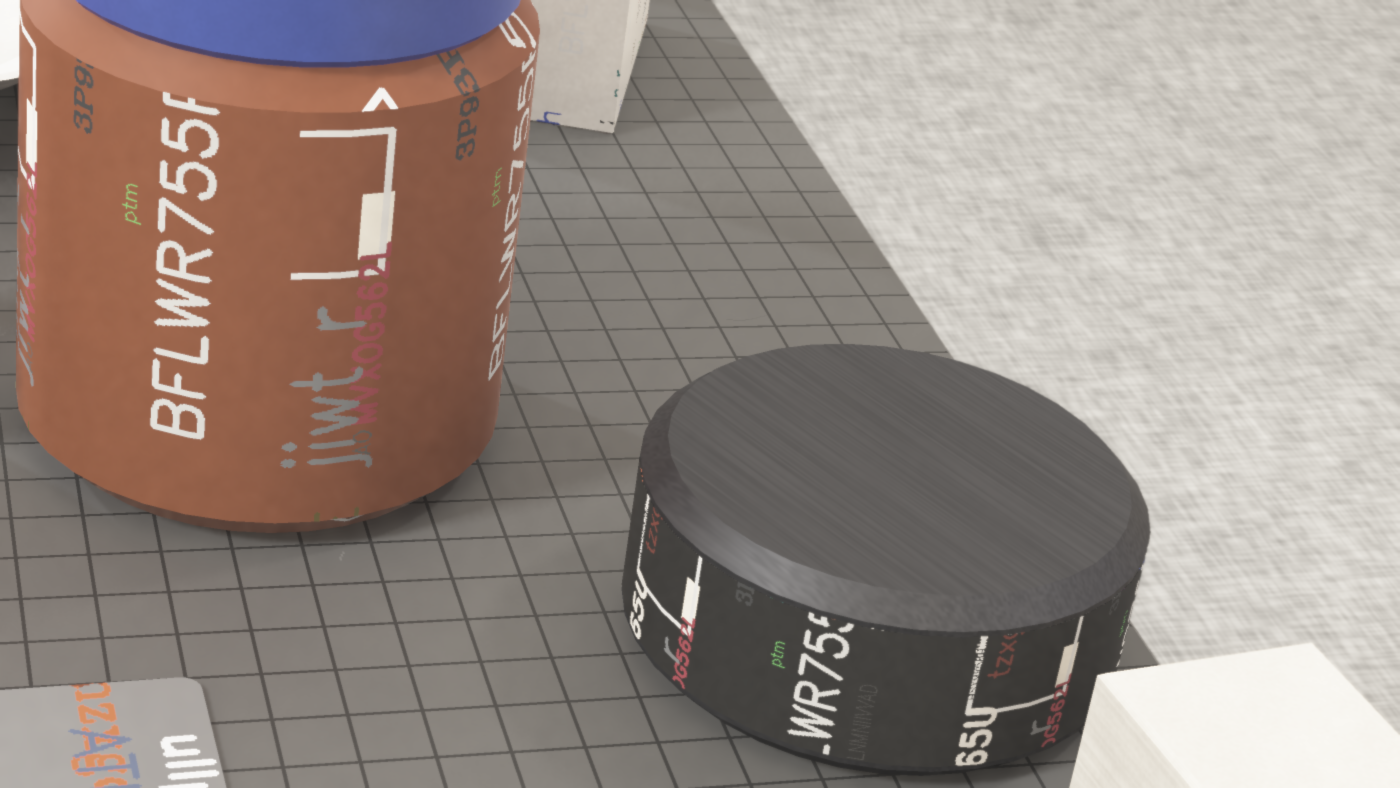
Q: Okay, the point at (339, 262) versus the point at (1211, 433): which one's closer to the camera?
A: point at (339, 262)
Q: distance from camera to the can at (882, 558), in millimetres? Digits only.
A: 435
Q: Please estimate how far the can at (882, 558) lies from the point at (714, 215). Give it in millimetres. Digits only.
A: 187
